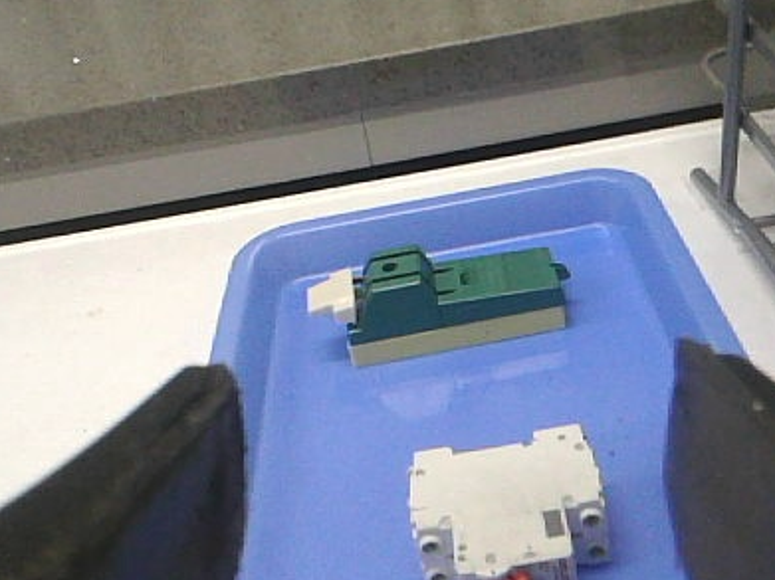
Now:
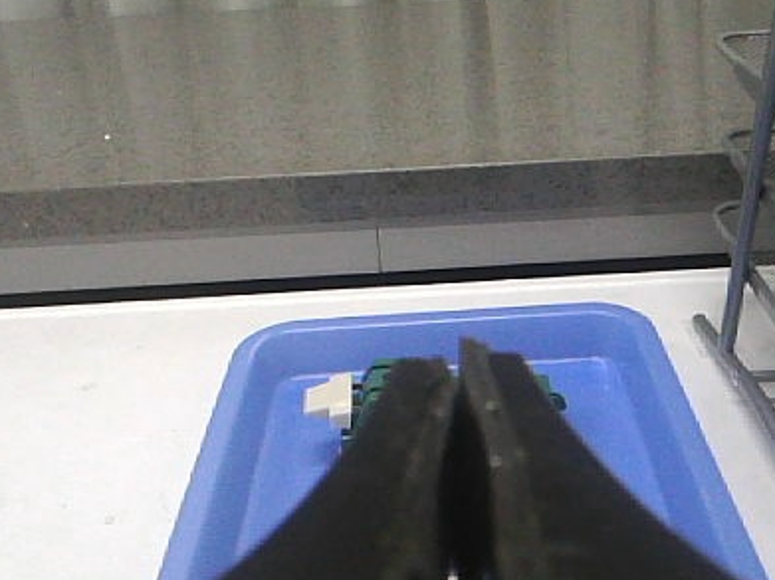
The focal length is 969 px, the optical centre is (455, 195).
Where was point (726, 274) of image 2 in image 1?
[720, 123]
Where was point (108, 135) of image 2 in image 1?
[77, 58]
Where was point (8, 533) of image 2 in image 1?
[32, 462]
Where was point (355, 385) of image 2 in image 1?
[356, 279]
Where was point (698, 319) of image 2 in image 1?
[697, 173]
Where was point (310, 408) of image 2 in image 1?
[313, 307]
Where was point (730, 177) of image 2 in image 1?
[717, 23]
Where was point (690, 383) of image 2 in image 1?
[693, 236]
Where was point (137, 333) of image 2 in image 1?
[136, 254]
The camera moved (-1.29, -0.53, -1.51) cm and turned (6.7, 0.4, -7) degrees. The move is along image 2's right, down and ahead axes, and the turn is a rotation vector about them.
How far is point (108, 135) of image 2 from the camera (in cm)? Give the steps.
Match in image 1: (77, 58)
Lens distortion: small
Corrected for the turn = (77, 58) rotated by (-6.7, -0.4, 7) degrees = (86, 127)
Parallax in x = 86 − 108 = -22 px
Pixels from centre = 86 − 455 = -369 px
Depth = (focal length × move right − pixels from centre × move ahead) ÷ parallax = (969 × (-1.29) − (-369) × (-1.51)) ÷ (-22) = (-1250.01 − 557.19) ÷ (-22) = -1807.2 ÷ (-22) = 82.1 cm
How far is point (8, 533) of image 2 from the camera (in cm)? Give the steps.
Match in image 1: (32, 462)
Lens distortion: small
Corrected for the turn = (32, 462) rotated by (-6.7, -0.4, 7) degrees = (-30, 532)
Parallax in x = -30 − 8 = -38 px
Pixels from centre = -30 − 455 = -485 px
Depth = (focal length × move right − pixels from centre × move ahead) ÷ parallax = (969 × (-1.29) − (-485) × (-1.51)) ÷ (-38) = (-1250.01 − 732.35) ÷ (-38) = -1982.36 ÷ (-38) = 52.2 cm
